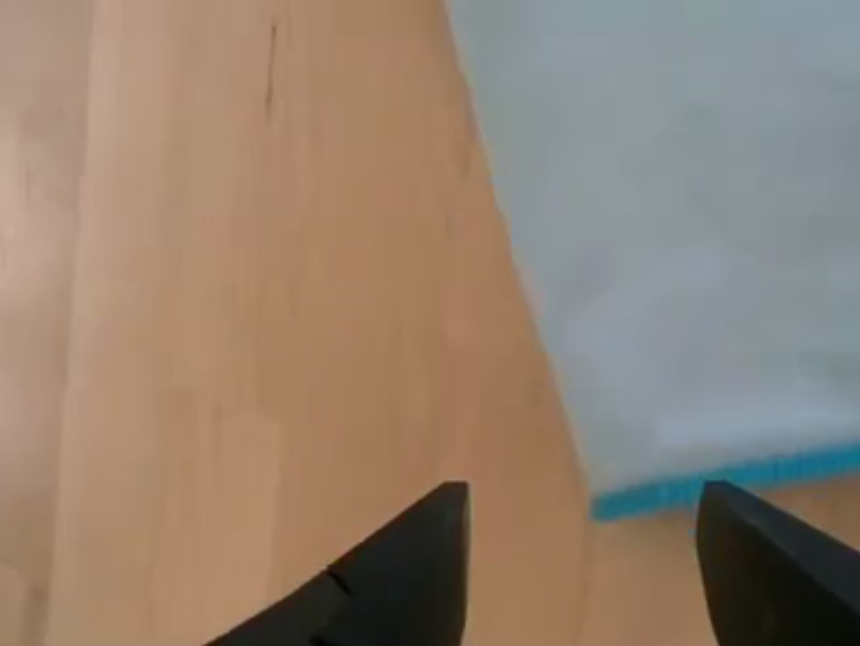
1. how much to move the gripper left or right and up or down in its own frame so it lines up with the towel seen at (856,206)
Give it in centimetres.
You'd move 5.8 cm to the right and 4.4 cm up.
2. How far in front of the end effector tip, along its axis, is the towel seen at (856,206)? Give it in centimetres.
That'd be 5.2 cm.
